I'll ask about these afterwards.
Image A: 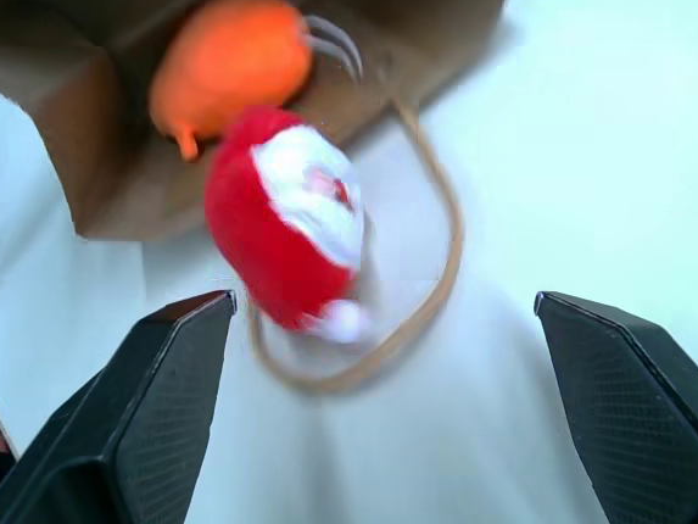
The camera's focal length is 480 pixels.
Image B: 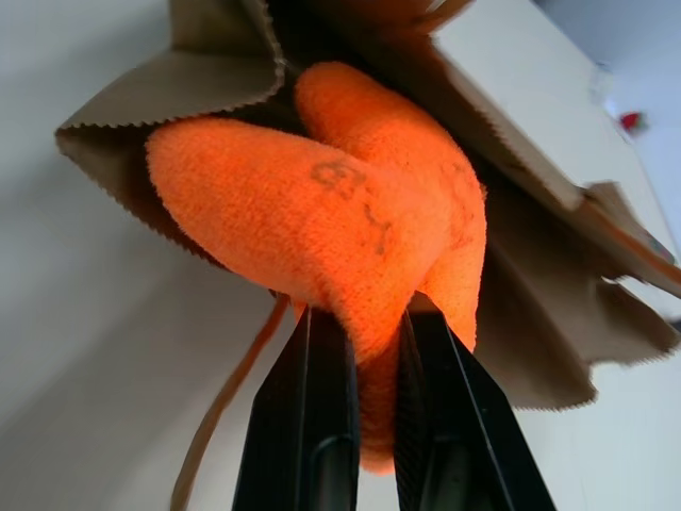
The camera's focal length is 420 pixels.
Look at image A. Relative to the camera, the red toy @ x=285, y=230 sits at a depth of 13.6 cm.
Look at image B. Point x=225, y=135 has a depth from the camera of 8.1 cm.
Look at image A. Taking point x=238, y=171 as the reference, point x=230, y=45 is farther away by 5.6 cm.
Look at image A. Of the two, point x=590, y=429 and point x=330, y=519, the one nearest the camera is point x=590, y=429.
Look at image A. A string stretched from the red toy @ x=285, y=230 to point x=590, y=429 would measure 8.9 cm.
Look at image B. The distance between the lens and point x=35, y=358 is 13.9 cm.
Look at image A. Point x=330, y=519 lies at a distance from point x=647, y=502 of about 9.3 cm.
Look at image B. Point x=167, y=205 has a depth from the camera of 8.1 cm.
